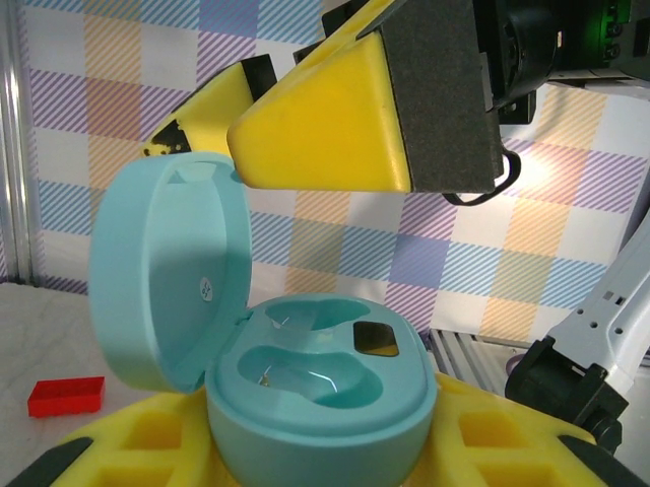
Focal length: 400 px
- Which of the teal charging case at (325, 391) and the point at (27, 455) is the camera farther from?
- the point at (27, 455)
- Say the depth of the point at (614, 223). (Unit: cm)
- Around 64.6 centimetres.
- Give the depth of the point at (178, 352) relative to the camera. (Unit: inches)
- The camera is 2.9 inches from the point at (178, 352).
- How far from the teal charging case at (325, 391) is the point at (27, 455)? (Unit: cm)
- My estimate is 42.4 centimetres.
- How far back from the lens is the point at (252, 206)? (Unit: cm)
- About 66.6 centimetres from the camera.
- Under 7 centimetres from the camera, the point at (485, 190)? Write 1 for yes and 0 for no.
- 0
